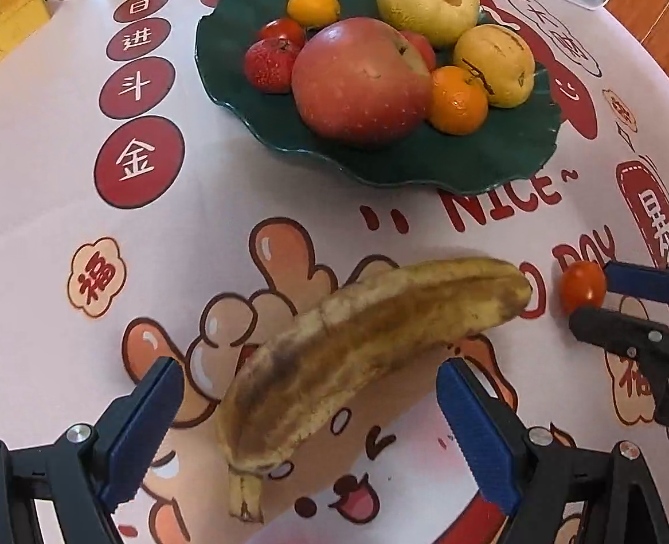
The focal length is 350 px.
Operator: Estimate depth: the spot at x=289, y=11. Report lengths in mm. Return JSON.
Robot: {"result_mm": 189}
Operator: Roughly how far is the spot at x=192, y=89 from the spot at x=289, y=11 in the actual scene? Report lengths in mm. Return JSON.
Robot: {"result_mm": 87}
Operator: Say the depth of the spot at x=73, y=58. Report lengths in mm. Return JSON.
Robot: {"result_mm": 189}
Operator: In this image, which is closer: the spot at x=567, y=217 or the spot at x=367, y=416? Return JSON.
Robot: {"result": "spot at x=367, y=416"}
